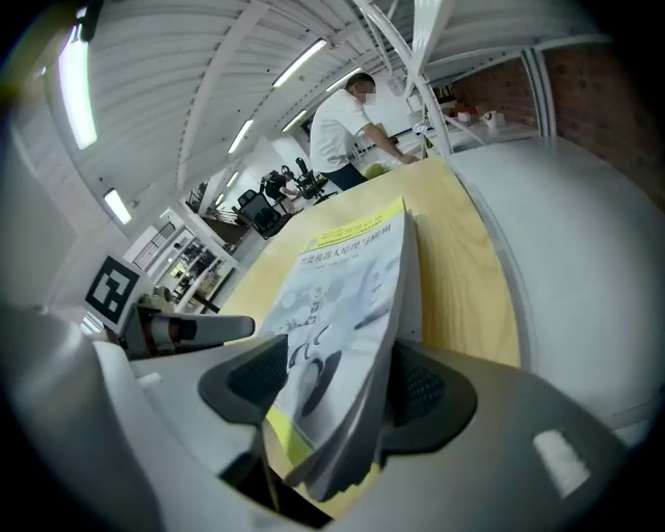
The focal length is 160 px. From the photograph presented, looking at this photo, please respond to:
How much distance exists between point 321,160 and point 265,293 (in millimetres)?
1055

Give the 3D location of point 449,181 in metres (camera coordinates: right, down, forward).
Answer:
(0.207, -0.147, 0.233)

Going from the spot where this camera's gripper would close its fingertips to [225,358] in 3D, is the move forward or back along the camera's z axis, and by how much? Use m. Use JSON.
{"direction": "back", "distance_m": 0.056}

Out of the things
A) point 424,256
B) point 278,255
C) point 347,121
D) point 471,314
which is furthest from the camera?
point 347,121

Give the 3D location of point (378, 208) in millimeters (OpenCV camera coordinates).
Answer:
(86, -109, 307)

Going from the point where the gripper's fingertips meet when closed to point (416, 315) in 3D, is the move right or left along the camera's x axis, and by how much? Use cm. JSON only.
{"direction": "right", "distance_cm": 7.2}

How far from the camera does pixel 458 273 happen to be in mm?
125

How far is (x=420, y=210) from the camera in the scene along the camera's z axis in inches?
8.59

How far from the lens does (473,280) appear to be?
113mm

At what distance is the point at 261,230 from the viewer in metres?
2.095

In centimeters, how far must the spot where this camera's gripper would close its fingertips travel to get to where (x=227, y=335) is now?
10.9

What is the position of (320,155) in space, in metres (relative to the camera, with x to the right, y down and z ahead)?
(-0.117, -0.753, 0.983)

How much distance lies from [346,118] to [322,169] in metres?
0.396

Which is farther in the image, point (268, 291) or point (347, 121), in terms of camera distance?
point (347, 121)

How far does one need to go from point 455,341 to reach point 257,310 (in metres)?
0.312

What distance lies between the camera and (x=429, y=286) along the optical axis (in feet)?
0.443

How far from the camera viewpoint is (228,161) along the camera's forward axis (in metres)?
3.359

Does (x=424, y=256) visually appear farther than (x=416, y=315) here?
Yes

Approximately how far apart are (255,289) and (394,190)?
40.5 centimetres

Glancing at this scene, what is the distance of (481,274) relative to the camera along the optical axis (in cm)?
11.1

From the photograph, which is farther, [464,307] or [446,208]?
[446,208]

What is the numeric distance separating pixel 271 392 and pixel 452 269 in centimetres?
17.3

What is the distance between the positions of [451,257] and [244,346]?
0.612 feet

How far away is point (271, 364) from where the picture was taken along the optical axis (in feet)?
0.223

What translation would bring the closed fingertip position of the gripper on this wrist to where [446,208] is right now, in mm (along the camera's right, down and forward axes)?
(164, -129, 86)

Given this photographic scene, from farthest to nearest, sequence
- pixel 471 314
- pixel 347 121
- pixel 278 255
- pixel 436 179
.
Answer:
pixel 347 121, pixel 278 255, pixel 436 179, pixel 471 314

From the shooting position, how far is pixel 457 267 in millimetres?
130
